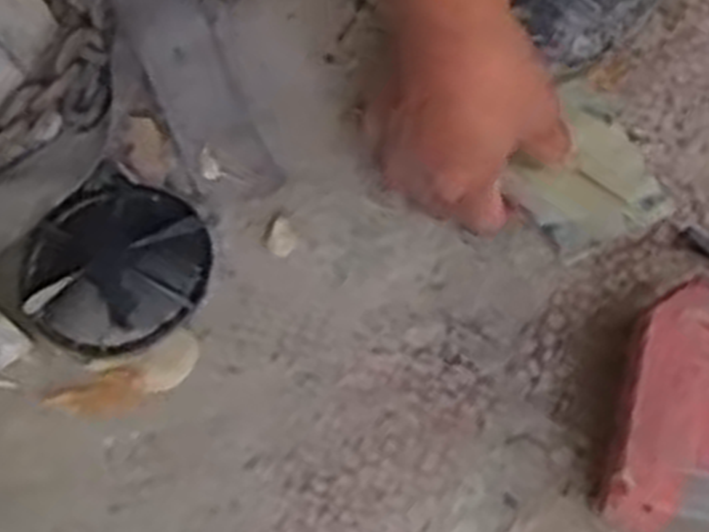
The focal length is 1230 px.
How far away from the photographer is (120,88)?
75.4cm

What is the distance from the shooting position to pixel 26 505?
0.678m

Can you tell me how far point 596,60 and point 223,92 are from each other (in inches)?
8.99

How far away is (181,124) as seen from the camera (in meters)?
0.747

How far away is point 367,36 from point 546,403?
262mm

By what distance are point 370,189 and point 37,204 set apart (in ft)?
0.643

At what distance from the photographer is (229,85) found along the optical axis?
759 millimetres

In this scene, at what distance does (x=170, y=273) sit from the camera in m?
0.694

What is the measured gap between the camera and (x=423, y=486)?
0.659 metres

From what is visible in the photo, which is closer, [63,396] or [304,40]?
[63,396]

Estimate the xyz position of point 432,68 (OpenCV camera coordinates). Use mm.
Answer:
(36, -92, 568)

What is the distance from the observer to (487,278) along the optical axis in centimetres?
70.5

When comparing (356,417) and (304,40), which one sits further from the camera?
(304,40)

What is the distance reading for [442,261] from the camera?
71.1 centimetres

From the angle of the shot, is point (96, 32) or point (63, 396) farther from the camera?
point (96, 32)

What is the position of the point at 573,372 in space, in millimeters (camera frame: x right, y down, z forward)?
(121, 59, 674)

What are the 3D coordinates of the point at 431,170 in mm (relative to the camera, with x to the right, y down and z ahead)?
(39, -49, 626)

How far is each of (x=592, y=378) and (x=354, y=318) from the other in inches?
5.43

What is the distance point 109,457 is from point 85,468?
0.55 inches

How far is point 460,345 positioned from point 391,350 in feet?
0.127

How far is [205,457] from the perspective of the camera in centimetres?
67.9
